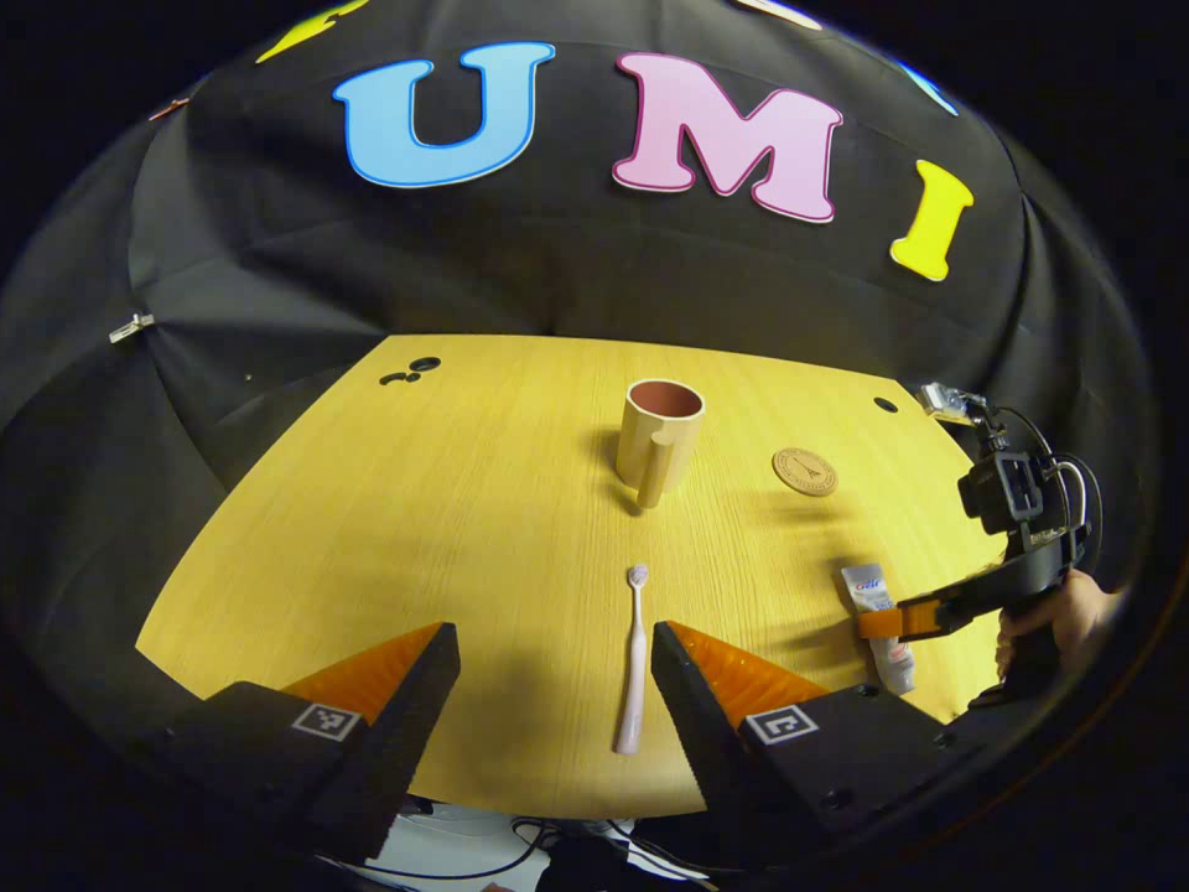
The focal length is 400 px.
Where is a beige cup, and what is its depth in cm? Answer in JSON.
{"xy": [645, 466], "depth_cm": 33.4}
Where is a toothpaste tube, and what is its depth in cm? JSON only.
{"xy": [866, 580], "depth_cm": 27.8}
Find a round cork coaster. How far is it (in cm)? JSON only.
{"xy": [800, 466], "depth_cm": 42.5}
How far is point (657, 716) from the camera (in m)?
0.209
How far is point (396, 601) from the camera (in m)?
0.278
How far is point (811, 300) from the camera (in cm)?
54.2
